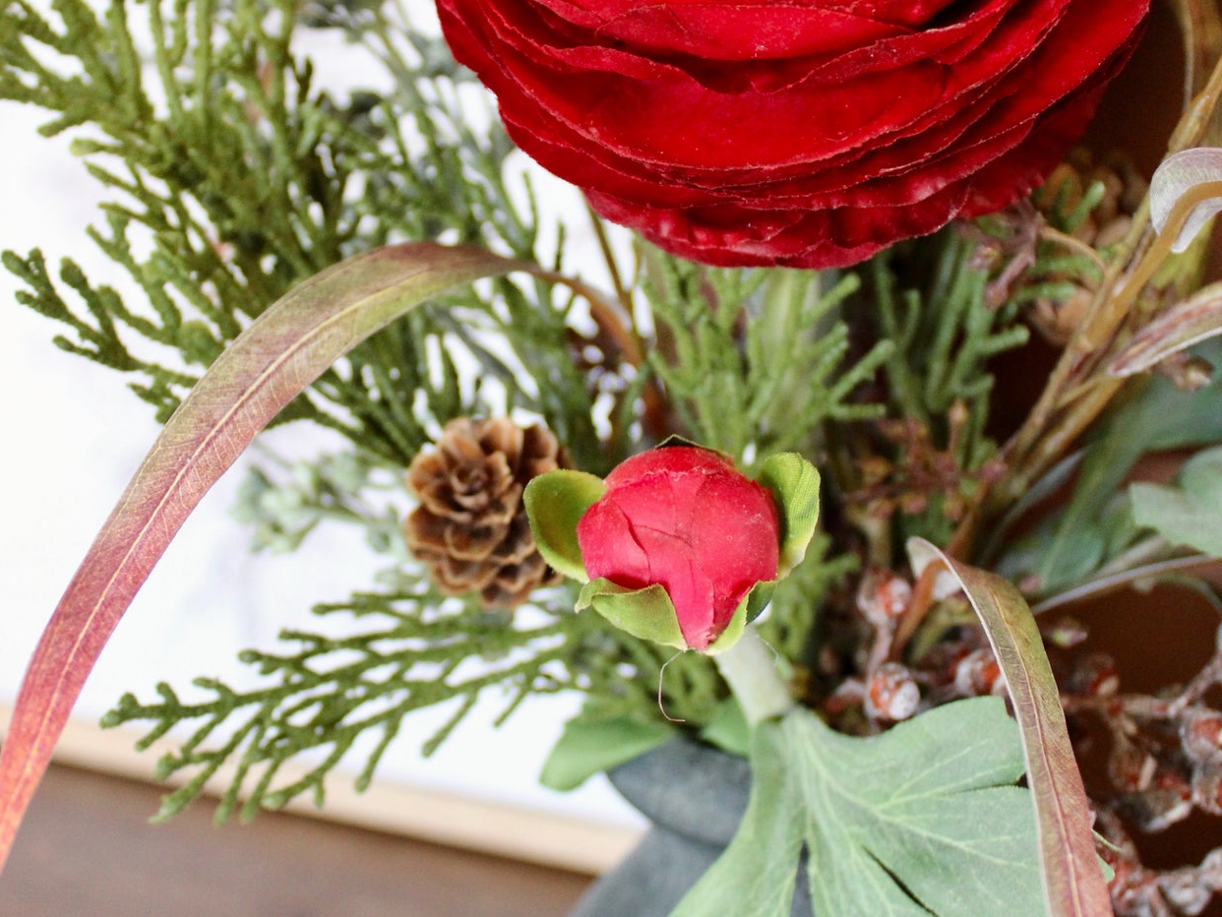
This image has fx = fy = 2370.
In the real scene, the silver-green foliage near <873, 900> and the cedar sprig near <239, 113> are separated by 14.9 cm, point to point.
In the real scene, the small pine cone near <480, 509> and the red flower bud near <684, 535> are separated by 8.0 cm, point to point.
To fit around the red flower bud, the fingers should spread 2.2 cm.
Out of the cedar sprig near <239, 113> and the red flower bud, the one further from the camera is the cedar sprig.
By my estimate, the silver-green foliage near <873, 900> is 32.0 cm from the camera.
The longest measurement of the small pine cone is around 2.6 cm.
